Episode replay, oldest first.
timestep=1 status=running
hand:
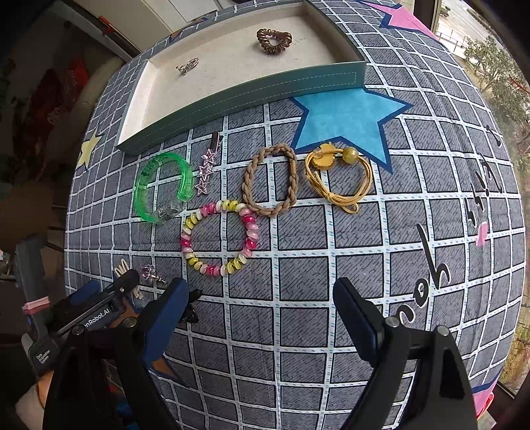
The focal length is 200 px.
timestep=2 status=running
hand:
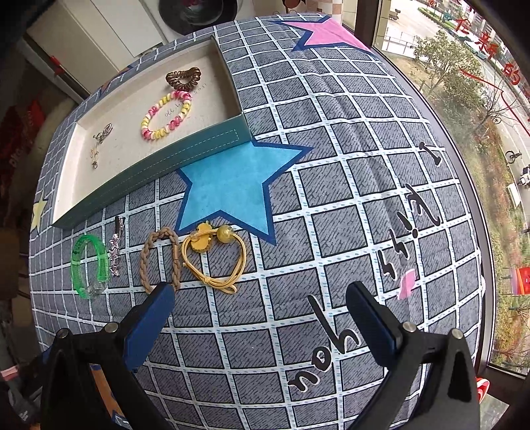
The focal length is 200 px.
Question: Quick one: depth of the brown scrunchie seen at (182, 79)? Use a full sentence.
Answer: The distance from the camera to the brown scrunchie seen at (182, 79) is 21.3 centimetres.

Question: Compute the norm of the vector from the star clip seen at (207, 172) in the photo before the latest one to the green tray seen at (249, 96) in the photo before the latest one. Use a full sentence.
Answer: The direct distance between the star clip seen at (207, 172) in the photo before the latest one and the green tray seen at (249, 96) in the photo before the latest one works out to 8.2 centimetres.

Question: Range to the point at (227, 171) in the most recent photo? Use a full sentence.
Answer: From the lens, the point at (227, 171) in the most recent photo is about 17.1 centimetres away.

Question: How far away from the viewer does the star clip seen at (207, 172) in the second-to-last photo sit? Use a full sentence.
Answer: Relative to the camera, the star clip seen at (207, 172) in the second-to-last photo sits at a depth of 17.6 centimetres.

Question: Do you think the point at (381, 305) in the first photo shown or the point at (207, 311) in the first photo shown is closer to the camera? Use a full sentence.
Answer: Out of the point at (381, 305) in the first photo shown and the point at (207, 311) in the first photo shown, closest to the camera is the point at (381, 305) in the first photo shown.

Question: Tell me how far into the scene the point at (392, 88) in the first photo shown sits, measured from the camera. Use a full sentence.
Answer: The distance from the camera to the point at (392, 88) in the first photo shown is 13.8 centimetres.

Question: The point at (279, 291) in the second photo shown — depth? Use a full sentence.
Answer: Looking through the camera, the point at (279, 291) in the second photo shown is about 14.3 centimetres away.

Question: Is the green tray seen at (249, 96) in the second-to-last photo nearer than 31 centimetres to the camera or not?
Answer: yes

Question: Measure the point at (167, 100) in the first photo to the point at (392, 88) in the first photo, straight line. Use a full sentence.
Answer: The distance from the point at (167, 100) in the first photo to the point at (392, 88) in the first photo is 27.6 centimetres.

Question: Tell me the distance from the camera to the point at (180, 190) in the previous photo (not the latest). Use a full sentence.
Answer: The point at (180, 190) in the previous photo (not the latest) appears at a camera distance of 17.3 centimetres.

